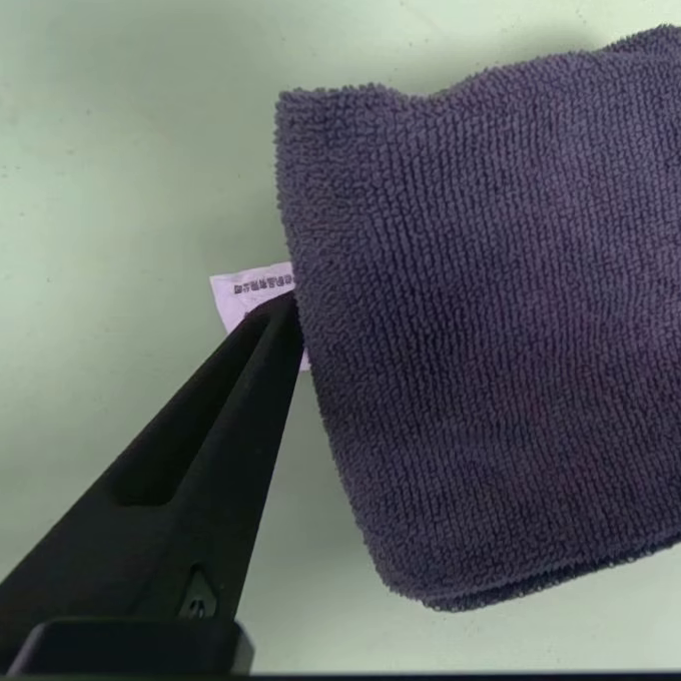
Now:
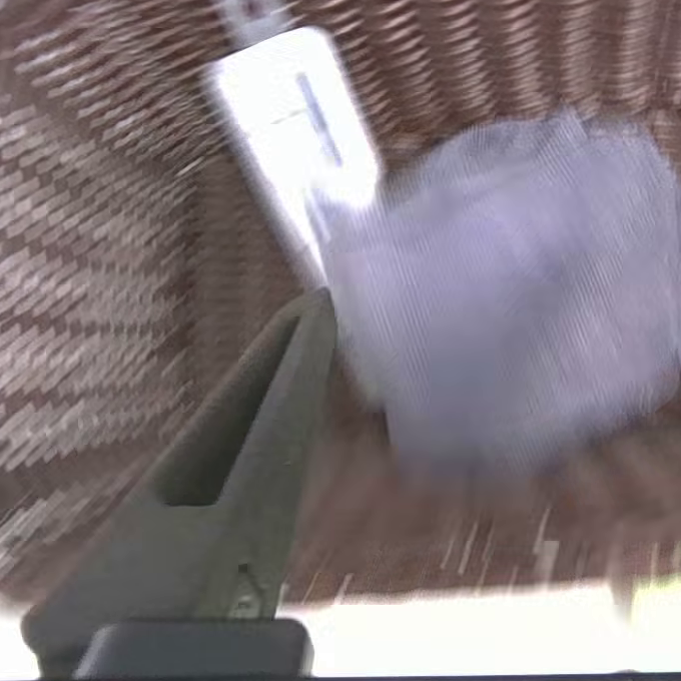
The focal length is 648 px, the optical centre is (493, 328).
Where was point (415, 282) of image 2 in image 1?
out of view
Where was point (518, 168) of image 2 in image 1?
out of view
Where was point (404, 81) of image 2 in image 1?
out of view
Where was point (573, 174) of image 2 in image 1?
out of view
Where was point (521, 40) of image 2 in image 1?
out of view
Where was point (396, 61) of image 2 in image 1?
out of view
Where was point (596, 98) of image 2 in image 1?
out of view
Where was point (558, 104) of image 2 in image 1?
out of view
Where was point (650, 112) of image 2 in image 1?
out of view
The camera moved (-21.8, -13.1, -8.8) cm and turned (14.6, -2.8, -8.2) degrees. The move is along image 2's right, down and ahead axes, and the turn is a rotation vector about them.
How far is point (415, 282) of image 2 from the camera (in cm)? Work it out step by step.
Same point in image 1: out of view, so can't triangulate
Estimated depth ≈ 27.7 cm
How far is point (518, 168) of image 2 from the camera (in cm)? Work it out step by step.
Same point in image 1: out of view, so can't triangulate
Estimated depth ≈ 28.6 cm
